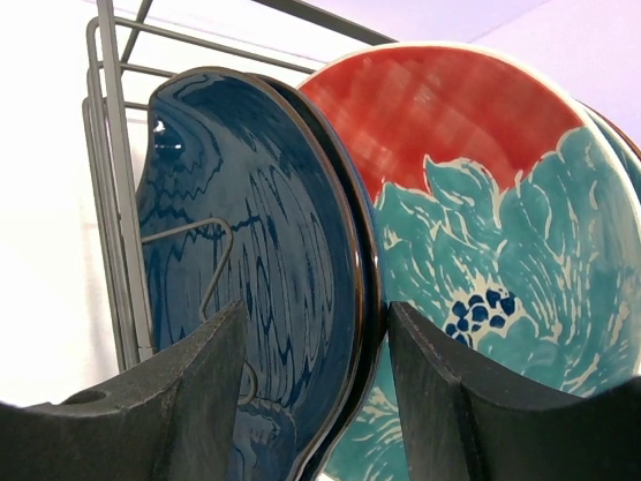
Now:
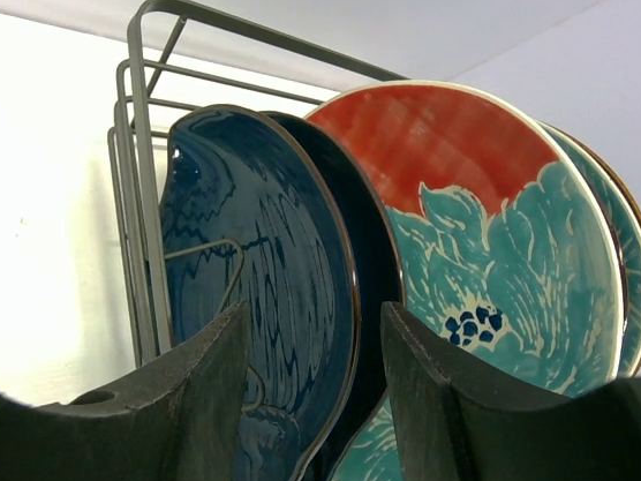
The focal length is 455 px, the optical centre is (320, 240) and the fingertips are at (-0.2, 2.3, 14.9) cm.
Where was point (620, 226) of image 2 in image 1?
out of view
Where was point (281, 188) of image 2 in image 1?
[273, 160]
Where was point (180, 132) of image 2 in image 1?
[161, 100]
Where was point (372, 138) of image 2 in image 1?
[372, 108]
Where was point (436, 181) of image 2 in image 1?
[442, 154]
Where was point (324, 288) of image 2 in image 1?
[322, 271]
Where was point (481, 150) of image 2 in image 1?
[493, 118]
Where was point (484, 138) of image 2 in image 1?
[497, 105]
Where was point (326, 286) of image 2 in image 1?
[323, 268]
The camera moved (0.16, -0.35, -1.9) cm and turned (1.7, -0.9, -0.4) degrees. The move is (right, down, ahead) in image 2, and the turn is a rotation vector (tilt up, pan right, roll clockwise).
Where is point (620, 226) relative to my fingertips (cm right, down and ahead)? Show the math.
In image 1: out of view, so can't triangulate
Depth: about 21.9 cm
Right of the camera: about 14.7 cm
Down from the camera: about -0.7 cm
From the fingertips = (right, down, depth) - fingertips = (14.7, -0.7, 21.9) - (-0.2, 2.3, 14.9) = (14.9, -3.0, 7.0) cm
Between the fingers? no
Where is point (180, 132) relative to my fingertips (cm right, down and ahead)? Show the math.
In image 1: (161, 100)
Lens distortion: small
With the camera's turn undone = (161, 100) rotated by (-1.7, 0.9, 0.4) degrees = (171, 114)
Parallax in y = 114 - 132 = -18 px
Pixels from centre = 114 - 240 = -126 px
Depth = (focal length * move down - pixels from centre * move ahead) / parallax = (455 * (-0.35) - (-126) * (-1.9)) / (-18) = (-159.25 - 239.4) / (-18) = -398.65 / (-18) = 22.1 cm
Right of the camera = (x - centre x) * depth / focal length = (180 - 320) * 22.1 / 455 = -6.8 cm
Down from the camera = (y - centre y) * depth / focal length = (132 - 240) * 22.1 / 455 = -5.2 cm
From the fingertips = (right, down, depth) - fingertips = (-6.8, -5.2, 22.1) - (-0.2, 2.3, 14.9) = (-6.6, -7.5, 7.2) cm
Between the fingers? no
